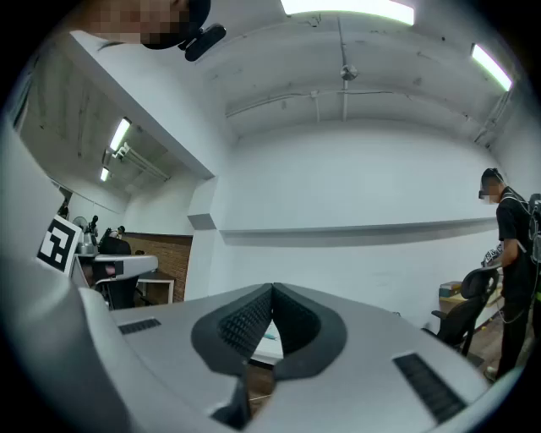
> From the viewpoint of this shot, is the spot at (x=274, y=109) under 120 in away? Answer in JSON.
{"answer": true}
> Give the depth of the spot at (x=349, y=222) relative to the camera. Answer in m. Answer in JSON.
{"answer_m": 1.017}
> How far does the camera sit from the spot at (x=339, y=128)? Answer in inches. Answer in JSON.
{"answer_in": 56.6}
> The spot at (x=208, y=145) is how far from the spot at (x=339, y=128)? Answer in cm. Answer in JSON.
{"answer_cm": 176.1}
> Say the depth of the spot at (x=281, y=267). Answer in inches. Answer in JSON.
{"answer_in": 48.3}
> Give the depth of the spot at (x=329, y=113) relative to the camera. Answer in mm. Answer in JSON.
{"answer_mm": 1469}
